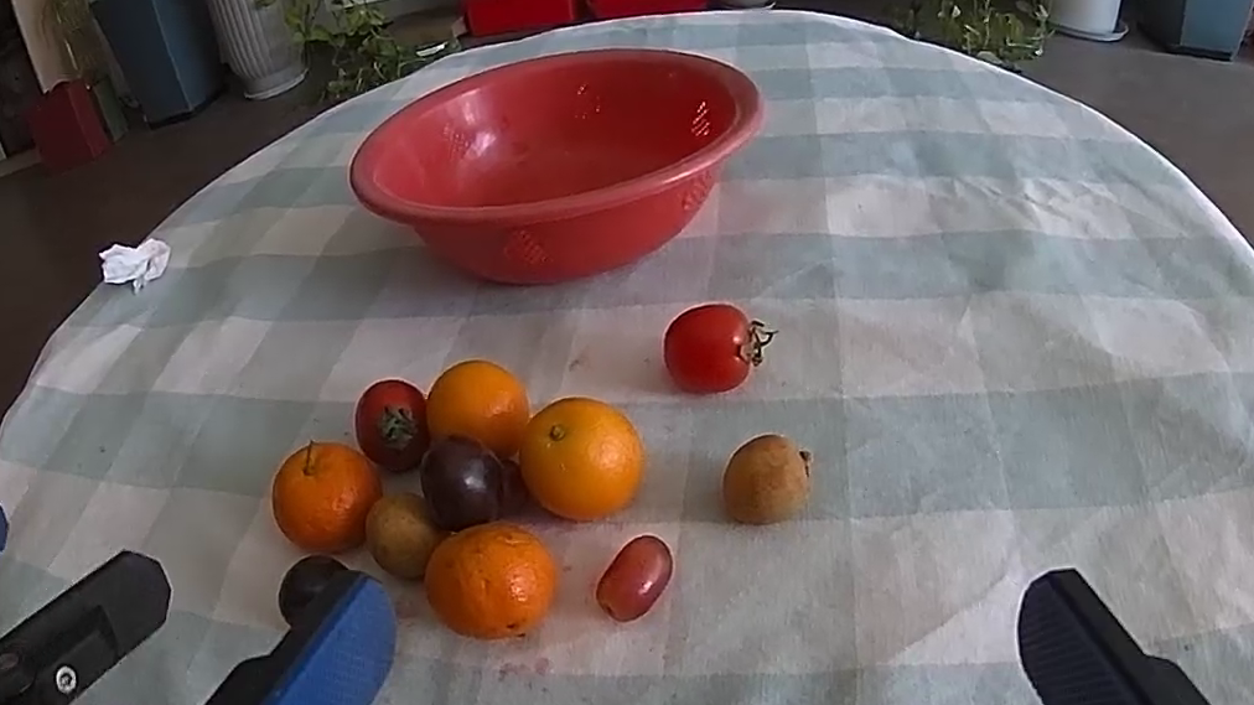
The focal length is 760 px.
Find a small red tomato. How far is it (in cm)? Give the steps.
Pixel: (711, 346)
Edge pixels: (685, 389), (738, 308)
Span in the image = √((738 − 685)² + (389 − 308)²) = 97 px
Real span ≈ 3.4 cm
Depth = focal length × real span / span in the image = 760 × 3.4 / 97 = 26.6 cm
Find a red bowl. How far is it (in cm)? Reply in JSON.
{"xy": [560, 167], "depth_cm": 41.4}
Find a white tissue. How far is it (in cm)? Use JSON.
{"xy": [127, 263], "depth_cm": 36.4}
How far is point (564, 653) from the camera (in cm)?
20.5
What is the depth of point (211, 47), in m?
2.028
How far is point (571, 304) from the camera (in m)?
0.324
